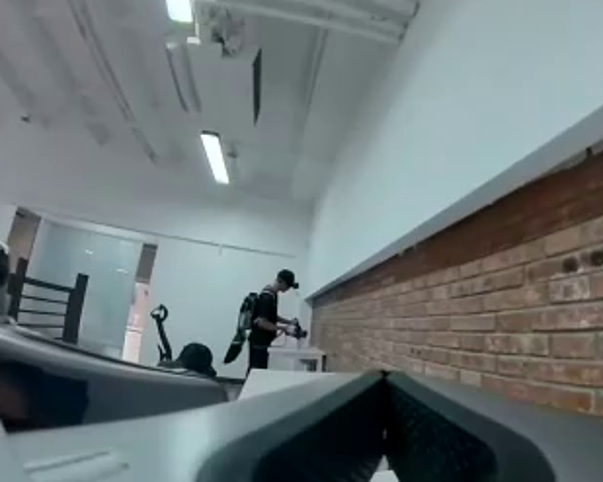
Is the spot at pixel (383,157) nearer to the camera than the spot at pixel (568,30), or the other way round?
The spot at pixel (568,30).

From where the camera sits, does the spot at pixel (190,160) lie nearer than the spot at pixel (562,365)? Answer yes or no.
No.

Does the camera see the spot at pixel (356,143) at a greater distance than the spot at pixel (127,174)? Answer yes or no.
No.

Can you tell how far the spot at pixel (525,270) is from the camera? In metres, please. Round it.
0.6 m.

